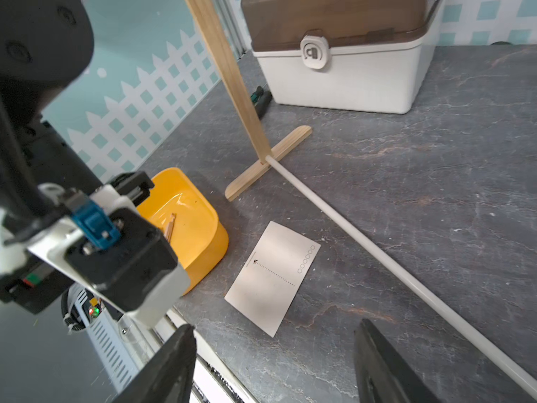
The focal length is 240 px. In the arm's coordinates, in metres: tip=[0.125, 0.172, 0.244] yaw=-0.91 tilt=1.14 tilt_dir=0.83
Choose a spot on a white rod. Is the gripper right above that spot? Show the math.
White rod: at (510, 367)
Spot straight below the gripper: (344, 381)
Error right in the picture ~ 0.154 m
Error up in the picture ~ 0.008 m
Picture right, in the arm's axes = (cos(yaw), sin(yaw)) = (cos(-0.91), sin(-0.91)) = (0.614, -0.790)
Picture up, in the arm's axes = (-sin(yaw), cos(yaw)) = (0.790, 0.614)
Move = error right * picture right + error up * picture up = 0.154 * (0.614, -0.790) + 0.008 * (0.790, 0.614) = (0.101, -0.117) m
Goal = tip + move = (0.125, 0.172) + (0.101, -0.117) = (0.226, 0.055) m
Distance to move = sqrt(0.101**2 + (-0.117)**2) = 0.155 m
Lined up (within 0.02 m)? 0.155 >= 0.02, so no
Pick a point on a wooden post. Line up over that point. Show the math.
Wooden post: at (256, 134)
Spot straight below the gripper: (344, 381)
Error right in the picture ~ -0.087 m
Error up in the picture ~ 0.349 m
Picture right, in the arm's axes = (cos(yaw), sin(yaw)) = (cos(-0.91), sin(-0.91)) = (0.614, -0.790)
Picture up, in the arm's axes = (-sin(yaw), cos(yaw)) = (0.790, 0.614)
Move = error right * picture right + error up * picture up = -0.087 * (0.614, -0.790) + 0.349 * (0.790, 0.614) = (0.222, 0.283) m
Goal = tip + move = (0.125, 0.172) + (0.222, 0.283) = (0.347, 0.455) m
Distance to move = sqrt(0.222**2 + 0.283**2) = 0.360 m
Lined up before the move (within 0.02 m)? 0.360 >= 0.02, so no
